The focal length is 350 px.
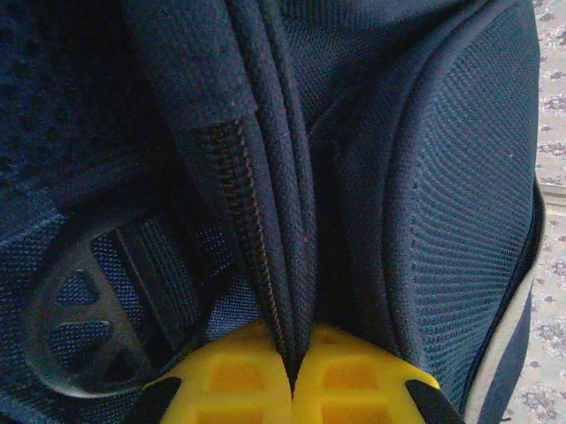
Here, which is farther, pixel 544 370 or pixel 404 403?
pixel 544 370

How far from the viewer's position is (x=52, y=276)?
2.63 inches

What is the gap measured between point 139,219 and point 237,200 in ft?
0.087

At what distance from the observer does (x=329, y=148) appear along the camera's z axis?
0.088m

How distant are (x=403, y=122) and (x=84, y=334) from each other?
0.274ft

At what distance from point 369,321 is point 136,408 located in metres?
0.052

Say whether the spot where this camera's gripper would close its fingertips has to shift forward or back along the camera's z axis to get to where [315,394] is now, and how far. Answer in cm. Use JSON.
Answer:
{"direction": "back", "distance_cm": 3.5}

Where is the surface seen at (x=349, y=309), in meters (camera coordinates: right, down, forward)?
(0.017, 0.025, 0.088)

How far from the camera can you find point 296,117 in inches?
2.57

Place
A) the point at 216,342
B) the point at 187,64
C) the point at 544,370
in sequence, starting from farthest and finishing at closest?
the point at 544,370
the point at 216,342
the point at 187,64

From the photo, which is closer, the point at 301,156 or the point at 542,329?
the point at 301,156

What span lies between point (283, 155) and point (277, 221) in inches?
0.51

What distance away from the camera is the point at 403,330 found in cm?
7.8

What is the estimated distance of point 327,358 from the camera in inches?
2.77

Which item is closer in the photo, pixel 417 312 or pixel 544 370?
pixel 417 312

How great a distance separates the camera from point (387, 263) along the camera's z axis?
80 mm

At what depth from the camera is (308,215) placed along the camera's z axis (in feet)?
0.235

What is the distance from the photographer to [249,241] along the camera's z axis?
6.6 centimetres

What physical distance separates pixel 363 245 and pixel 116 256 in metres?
0.056

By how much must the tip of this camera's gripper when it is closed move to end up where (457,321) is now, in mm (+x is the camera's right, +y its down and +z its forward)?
(47, -4, 3)

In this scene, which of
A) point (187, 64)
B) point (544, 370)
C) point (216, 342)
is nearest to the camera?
point (187, 64)

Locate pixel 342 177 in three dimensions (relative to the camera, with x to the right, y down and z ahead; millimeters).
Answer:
(15, -9, 85)

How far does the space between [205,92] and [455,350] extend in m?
0.094

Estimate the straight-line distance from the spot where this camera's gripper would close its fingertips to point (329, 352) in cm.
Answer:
2.3

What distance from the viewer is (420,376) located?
2.49 inches

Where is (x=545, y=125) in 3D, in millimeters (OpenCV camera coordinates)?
(396, -129, 515)

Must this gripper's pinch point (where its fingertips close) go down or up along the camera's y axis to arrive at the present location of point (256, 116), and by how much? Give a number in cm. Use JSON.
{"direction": "up", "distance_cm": 5.1}
